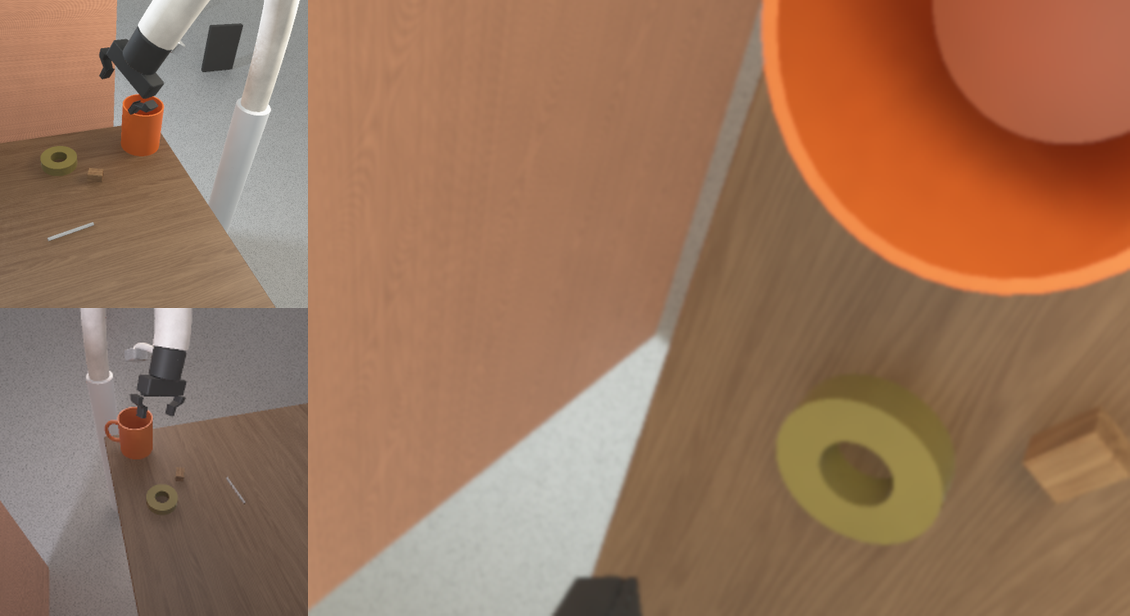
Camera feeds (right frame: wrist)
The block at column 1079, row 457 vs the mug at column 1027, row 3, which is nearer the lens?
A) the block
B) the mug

B) the mug

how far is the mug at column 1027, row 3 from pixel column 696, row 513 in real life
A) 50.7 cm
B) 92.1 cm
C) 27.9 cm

C) 27.9 cm

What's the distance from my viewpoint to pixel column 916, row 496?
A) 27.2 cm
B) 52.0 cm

A) 27.2 cm

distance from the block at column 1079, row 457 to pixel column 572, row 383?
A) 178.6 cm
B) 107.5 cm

B) 107.5 cm

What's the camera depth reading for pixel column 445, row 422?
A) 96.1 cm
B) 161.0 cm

A) 96.1 cm

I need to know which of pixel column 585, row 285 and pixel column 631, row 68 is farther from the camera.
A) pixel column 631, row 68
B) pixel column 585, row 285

B) pixel column 585, row 285

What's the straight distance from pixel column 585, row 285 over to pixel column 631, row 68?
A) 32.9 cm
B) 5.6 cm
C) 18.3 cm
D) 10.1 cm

A) 32.9 cm

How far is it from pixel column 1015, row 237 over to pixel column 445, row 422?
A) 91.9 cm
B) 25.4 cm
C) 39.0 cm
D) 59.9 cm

A) 91.9 cm

